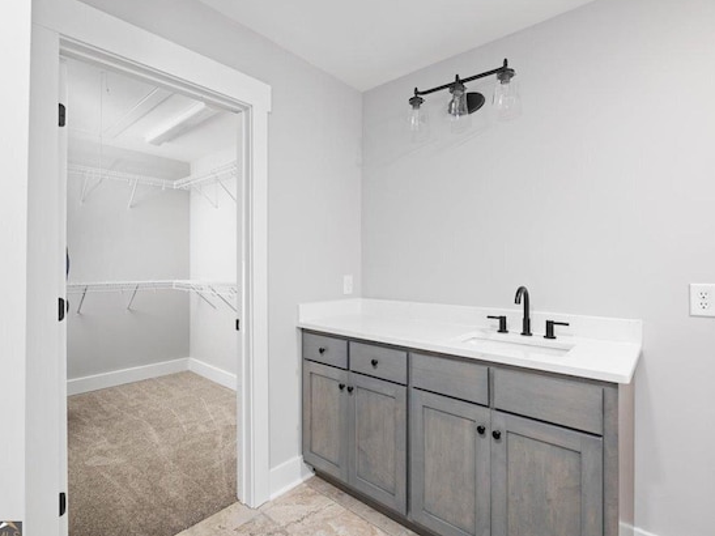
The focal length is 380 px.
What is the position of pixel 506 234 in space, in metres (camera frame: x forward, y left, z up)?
(2.04, -0.80, 0.18)

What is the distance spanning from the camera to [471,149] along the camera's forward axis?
2.16 metres

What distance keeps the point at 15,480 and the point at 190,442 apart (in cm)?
208

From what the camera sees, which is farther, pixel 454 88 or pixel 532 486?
pixel 454 88

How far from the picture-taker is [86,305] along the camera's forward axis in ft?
12.2

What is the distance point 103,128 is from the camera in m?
3.42

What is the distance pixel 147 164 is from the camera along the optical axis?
4096 millimetres

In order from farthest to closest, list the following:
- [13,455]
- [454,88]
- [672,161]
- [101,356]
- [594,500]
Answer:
[101,356]
[454,88]
[672,161]
[594,500]
[13,455]

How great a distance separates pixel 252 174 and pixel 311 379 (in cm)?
118

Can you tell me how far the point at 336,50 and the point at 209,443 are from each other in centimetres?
270

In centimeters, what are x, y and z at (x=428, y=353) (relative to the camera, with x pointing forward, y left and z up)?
(167, -31, -38)

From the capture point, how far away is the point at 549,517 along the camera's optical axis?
4.36 feet

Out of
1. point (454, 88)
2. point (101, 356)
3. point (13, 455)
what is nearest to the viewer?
point (13, 455)

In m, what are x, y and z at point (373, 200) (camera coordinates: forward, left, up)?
(2.63, -0.11, 0.47)

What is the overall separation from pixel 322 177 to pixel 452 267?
0.98m

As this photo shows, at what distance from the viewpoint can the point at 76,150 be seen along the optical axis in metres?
3.58

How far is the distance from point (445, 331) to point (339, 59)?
1707mm

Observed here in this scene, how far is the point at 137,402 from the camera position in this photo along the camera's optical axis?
3.44 metres

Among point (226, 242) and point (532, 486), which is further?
point (226, 242)

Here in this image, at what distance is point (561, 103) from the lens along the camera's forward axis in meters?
1.86

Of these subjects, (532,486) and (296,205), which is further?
(296,205)

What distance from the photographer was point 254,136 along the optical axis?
1980 mm

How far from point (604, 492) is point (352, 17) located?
224 centimetres
